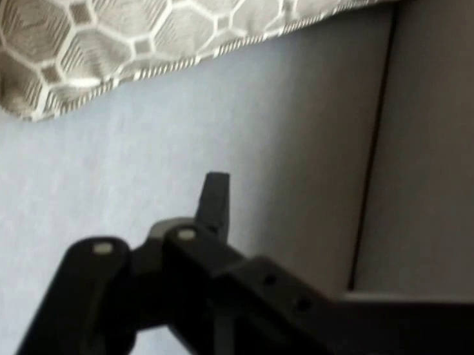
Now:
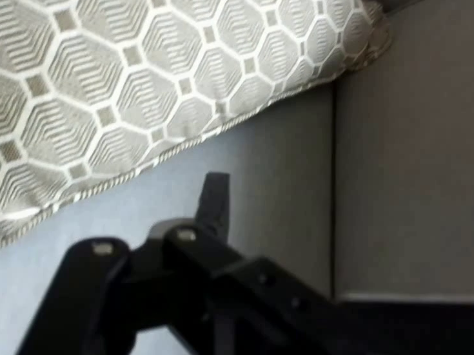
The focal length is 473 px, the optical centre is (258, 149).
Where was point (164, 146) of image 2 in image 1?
[226, 37]
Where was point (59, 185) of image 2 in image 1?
[122, 59]
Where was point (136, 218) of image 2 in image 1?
[184, 113]
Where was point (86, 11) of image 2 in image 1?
out of view
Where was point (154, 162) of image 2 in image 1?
[214, 52]
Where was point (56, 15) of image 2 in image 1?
out of view
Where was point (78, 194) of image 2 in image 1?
[138, 72]
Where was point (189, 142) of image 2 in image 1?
[250, 37]
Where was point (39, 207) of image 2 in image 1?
[101, 78]
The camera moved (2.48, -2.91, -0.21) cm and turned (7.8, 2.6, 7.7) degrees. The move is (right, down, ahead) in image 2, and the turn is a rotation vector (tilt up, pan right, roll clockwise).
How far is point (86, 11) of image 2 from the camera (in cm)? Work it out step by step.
In image 1: out of view, so can't triangulate
Depth by eye ≈ 30.1 cm
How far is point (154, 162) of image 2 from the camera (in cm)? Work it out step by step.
In image 1: (214, 52)
Lens distortion: small
Without the rotation = (214, 52) rotated by (-7.8, -2.6, -7.7) degrees = (185, 125)
Disparity in y = 125 - 162 = -37 px
Pixels from centre = 125 - 149 = -24 px
Depth = (focal length · move down - pixels from centre · move ahead) / disparity = (473 · (-2.91) - (-24) · (-0.21)) / (-37) = (-1376.43 - 5.04) / (-37) = -1381.47 / (-37) = 37.3 cm
